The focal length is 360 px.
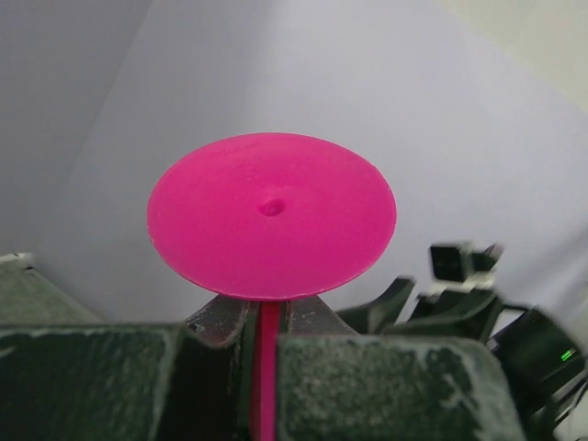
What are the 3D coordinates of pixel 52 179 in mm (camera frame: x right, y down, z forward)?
(-496, -90, 734)

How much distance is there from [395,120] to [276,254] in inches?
24.54

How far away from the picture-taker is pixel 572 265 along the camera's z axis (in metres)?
0.667

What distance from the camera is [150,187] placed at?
0.741 metres

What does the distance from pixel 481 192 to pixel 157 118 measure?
63.9 centimetres

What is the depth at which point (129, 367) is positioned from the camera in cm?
3.6

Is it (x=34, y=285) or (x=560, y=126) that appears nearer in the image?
(x=560, y=126)

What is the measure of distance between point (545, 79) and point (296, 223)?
2.420 feet

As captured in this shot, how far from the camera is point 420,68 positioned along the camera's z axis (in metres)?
0.639

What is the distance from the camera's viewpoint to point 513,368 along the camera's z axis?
0.338 meters

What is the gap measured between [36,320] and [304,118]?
0.630 m

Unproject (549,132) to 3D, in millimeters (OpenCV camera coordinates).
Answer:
(461, -162, 638)

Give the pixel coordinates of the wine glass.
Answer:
(271,216)

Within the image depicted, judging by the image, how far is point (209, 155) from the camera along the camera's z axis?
0.124 metres

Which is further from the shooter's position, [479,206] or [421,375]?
[479,206]

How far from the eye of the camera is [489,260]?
0.360 meters

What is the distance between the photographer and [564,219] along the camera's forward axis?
657 millimetres

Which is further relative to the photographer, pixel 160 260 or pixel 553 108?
pixel 160 260
